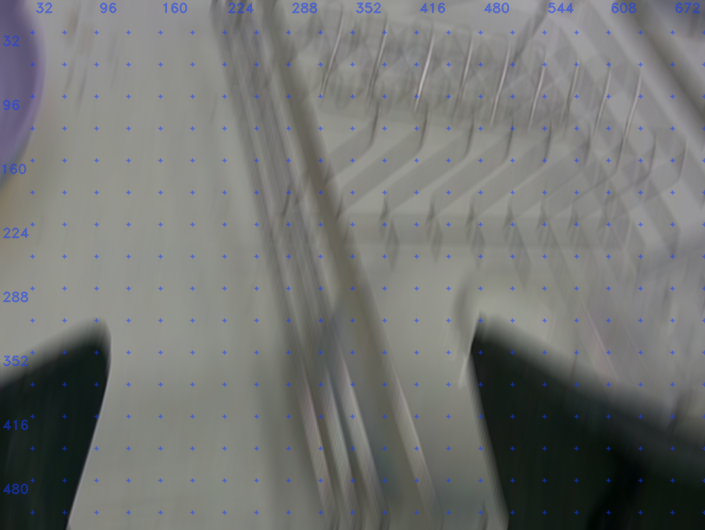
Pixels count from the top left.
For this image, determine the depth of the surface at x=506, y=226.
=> About 42.7 cm from the camera.
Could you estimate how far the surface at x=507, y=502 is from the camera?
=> It's roughly 12.7 cm from the lens.
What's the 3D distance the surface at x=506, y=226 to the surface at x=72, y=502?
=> Best guess: 35.0 cm.
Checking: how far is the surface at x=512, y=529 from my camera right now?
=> About 12.5 cm from the camera.
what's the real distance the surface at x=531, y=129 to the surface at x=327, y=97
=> My estimate is 19.2 cm.
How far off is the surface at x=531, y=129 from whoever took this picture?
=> It's about 50.8 cm away.
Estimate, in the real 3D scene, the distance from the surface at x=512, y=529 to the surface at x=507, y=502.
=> Somewhere around 0.5 cm.
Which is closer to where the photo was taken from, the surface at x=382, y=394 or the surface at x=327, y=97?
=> The surface at x=382, y=394.
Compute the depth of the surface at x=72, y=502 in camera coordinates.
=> About 12.6 cm.
